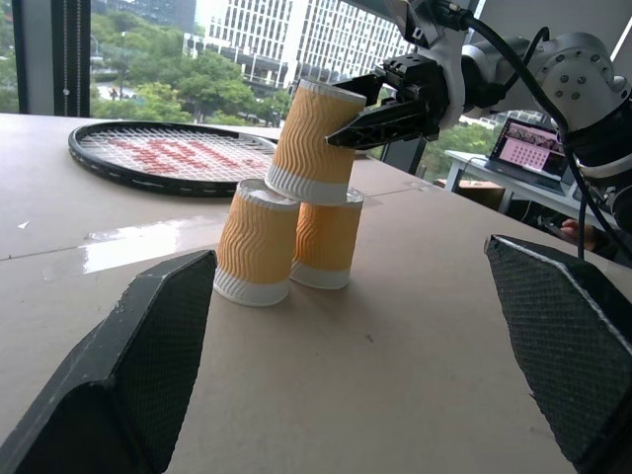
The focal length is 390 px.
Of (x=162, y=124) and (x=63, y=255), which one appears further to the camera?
(x=162, y=124)

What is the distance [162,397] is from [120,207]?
0.364 metres

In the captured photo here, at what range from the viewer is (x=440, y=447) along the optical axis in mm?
226

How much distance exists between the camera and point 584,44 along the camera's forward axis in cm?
32.7

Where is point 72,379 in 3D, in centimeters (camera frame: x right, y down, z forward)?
(-3.6, 2.1, 5.6)

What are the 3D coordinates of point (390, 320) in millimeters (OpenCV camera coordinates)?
(62, 70, 336)

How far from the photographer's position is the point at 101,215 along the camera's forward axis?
1.193 feet

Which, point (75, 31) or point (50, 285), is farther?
point (75, 31)

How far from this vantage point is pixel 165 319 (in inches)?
2.82

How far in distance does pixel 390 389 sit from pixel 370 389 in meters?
0.015

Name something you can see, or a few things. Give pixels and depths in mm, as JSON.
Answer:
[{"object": "top cup", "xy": [315, 137], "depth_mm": 281}]

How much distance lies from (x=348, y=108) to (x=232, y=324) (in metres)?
0.175

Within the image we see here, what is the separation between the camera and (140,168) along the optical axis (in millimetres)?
455

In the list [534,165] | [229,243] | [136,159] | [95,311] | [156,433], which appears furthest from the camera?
[534,165]

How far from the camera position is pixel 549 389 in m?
0.076

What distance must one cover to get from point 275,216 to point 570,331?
22.2cm

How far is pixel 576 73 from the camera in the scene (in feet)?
1.086

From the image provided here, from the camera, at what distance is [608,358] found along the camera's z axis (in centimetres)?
6.1
